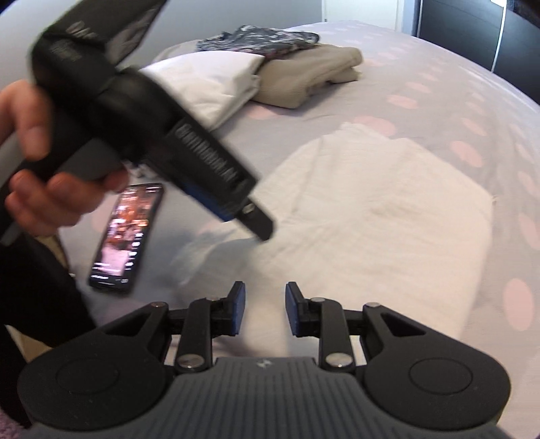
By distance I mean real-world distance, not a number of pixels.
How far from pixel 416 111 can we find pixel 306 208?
0.358m

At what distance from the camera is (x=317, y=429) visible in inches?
1.37

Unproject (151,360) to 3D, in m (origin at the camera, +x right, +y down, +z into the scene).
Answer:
(-0.029, 0.034, 0.052)

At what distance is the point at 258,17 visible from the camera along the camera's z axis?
1.448 meters

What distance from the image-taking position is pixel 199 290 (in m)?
0.230

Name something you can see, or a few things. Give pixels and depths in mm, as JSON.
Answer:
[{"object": "lit phone", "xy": [128, 236], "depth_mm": 277}]

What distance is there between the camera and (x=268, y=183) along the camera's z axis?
0.296m

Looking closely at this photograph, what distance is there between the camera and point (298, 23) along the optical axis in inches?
68.01

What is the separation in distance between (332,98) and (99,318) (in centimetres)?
50.5

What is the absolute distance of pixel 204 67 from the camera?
0.359 metres

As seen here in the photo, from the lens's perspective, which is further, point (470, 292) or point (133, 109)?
point (470, 292)

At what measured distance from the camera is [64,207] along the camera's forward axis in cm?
11.4

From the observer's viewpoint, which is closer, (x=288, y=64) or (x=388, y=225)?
(x=388, y=225)

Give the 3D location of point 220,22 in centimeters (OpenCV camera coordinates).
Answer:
(-30.5, -142.9, 130.3)

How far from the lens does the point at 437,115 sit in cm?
39.5

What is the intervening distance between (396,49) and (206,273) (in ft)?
3.413

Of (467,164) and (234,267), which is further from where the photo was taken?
(467,164)

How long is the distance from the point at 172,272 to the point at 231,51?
1.225 feet
